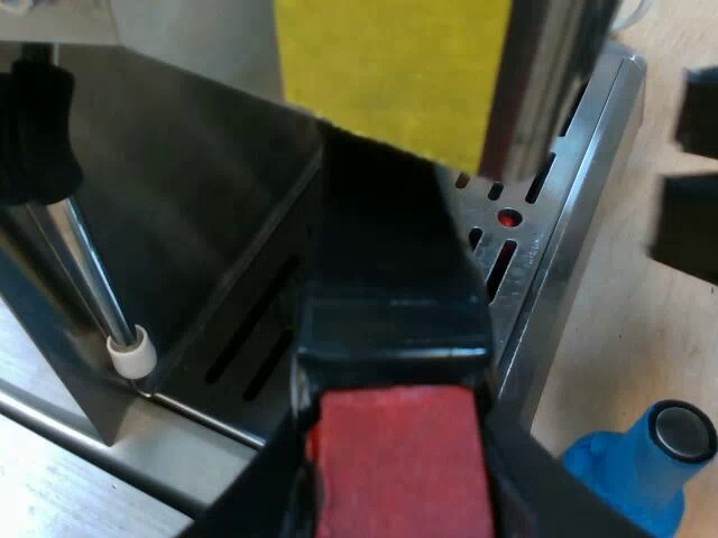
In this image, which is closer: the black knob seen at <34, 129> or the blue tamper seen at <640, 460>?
black knob
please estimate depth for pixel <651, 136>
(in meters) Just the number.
0.429
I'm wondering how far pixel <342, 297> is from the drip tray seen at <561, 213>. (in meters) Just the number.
0.236
